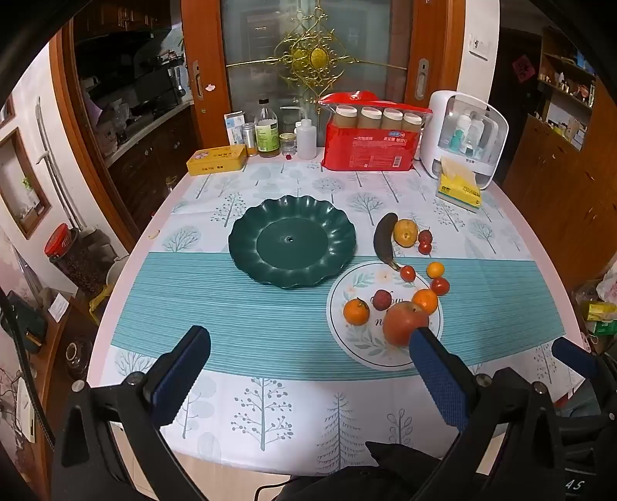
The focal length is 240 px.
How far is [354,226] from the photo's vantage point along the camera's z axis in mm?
498

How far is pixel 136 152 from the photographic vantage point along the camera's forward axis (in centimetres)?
112.9

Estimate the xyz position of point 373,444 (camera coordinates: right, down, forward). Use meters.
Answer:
(0.088, 0.242, 0.235)

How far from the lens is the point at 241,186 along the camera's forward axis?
604mm

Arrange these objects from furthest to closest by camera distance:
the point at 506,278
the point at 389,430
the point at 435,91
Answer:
the point at 435,91 → the point at 506,278 → the point at 389,430

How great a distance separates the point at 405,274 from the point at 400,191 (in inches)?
11.89

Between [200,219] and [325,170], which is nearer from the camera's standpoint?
[200,219]

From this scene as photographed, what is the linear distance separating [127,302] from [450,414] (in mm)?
515

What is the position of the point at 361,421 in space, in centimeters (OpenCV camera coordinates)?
(7.3, 21.3, 26.0)

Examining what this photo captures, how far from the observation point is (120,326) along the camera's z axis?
336 millimetres

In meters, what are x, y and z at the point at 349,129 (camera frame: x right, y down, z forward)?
(0.107, -0.336, 0.531)

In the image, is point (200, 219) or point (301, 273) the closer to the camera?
point (301, 273)

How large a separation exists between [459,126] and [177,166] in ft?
6.533

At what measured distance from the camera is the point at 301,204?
514 millimetres

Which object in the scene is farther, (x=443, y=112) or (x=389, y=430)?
(x=443, y=112)

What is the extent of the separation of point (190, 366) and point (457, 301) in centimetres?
43.7

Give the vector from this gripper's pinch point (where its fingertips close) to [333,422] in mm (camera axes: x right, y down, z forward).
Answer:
(35, 178, 130)

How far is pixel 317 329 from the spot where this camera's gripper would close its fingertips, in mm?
232

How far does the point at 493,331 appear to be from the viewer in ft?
1.072

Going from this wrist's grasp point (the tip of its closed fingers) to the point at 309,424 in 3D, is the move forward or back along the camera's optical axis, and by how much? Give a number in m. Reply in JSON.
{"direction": "forward", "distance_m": 0.129}

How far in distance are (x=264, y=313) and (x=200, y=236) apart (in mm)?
246

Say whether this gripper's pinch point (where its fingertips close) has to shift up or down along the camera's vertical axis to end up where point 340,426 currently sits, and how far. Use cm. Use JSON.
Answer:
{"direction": "down", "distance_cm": 18.3}

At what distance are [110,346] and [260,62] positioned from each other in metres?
0.868

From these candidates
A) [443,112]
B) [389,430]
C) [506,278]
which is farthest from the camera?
[443,112]

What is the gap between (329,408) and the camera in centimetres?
27.4

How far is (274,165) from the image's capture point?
2.232 feet

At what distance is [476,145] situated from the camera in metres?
0.548
